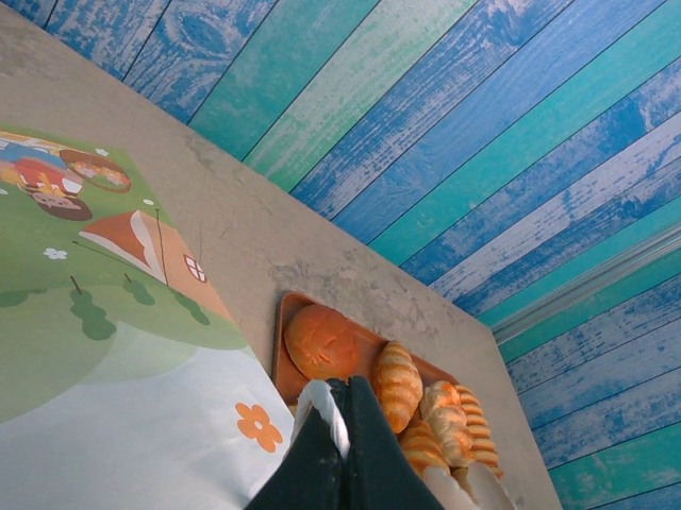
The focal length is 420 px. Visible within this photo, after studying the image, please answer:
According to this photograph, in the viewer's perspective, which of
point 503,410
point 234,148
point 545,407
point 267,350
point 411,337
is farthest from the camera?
point 545,407

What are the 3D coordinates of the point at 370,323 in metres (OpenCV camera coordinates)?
(0.043, 0.102, 0.622)

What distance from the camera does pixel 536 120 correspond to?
2.150 feet

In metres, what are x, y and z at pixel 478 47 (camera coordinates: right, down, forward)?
(0.188, -0.289, 0.570)

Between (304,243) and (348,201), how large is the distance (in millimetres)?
146

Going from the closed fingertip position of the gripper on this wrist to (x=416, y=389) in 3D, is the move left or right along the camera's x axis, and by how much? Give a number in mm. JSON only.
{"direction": "right", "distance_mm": 92}

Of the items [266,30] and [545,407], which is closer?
[266,30]

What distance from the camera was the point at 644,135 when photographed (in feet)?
2.261

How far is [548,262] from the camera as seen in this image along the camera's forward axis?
2.911 ft

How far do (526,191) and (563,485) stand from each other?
22.15 inches

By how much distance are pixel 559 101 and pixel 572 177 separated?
0.531 feet

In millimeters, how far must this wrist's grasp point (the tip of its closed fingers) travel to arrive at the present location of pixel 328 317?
375

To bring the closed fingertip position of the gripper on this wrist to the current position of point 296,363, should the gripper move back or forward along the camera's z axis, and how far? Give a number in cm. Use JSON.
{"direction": "forward", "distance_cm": 34.8}

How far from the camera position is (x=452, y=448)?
1.681 ft

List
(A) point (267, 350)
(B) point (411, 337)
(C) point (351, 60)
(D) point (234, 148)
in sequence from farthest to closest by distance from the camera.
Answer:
(B) point (411, 337)
(D) point (234, 148)
(C) point (351, 60)
(A) point (267, 350)

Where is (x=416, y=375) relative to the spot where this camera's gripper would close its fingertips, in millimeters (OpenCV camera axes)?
(94, 120, 432)

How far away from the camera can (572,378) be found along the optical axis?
2.823 feet

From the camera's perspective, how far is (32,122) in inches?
15.53

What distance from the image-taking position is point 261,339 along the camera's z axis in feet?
1.462

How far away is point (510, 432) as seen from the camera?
74.2 centimetres

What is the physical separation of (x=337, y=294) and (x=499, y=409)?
0.409 m

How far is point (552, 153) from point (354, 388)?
73.8 centimetres

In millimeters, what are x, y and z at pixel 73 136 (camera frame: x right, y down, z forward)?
(-275, -122, 421)

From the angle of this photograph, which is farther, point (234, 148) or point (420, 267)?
point (420, 267)

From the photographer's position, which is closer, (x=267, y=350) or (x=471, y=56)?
(x=267, y=350)

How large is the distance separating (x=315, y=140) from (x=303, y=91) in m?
0.078

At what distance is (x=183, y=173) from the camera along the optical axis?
0.513 metres
